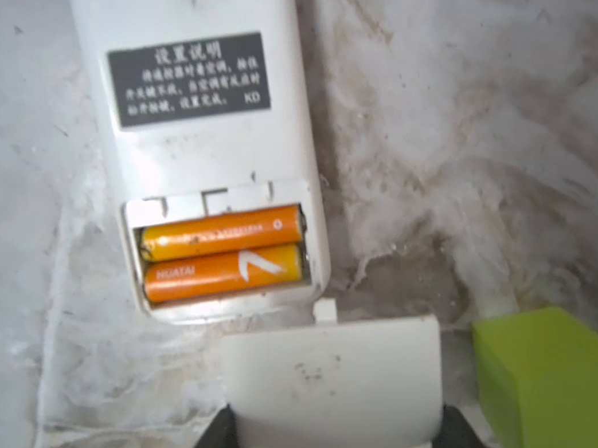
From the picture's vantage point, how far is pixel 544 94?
108mm

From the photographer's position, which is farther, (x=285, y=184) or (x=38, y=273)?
(x=38, y=273)

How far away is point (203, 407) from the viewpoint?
0.437 feet

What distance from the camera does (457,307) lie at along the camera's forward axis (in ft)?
0.401

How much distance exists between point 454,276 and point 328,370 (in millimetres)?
58

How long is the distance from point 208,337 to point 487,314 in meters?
0.090

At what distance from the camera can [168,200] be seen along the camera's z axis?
0.341 feet

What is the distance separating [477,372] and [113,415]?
0.120 m

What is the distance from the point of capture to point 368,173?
0.380ft

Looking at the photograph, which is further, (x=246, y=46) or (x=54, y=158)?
(x=54, y=158)

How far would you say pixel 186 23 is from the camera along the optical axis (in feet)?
0.307

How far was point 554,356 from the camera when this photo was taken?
97mm

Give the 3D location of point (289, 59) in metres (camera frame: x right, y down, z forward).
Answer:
(-0.002, -0.039, 0.096)

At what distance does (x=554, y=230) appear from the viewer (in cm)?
11.6

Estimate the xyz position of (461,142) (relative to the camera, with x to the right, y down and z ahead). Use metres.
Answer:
(0.050, -0.023, 0.113)

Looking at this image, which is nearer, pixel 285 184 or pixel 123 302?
pixel 285 184

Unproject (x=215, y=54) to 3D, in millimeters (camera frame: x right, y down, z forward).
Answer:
(-20, -38, 94)

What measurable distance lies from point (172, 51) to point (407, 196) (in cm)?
7.4

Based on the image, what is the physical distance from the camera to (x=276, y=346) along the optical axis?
85 millimetres

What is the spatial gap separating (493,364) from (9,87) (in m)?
0.156

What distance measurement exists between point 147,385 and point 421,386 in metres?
0.091
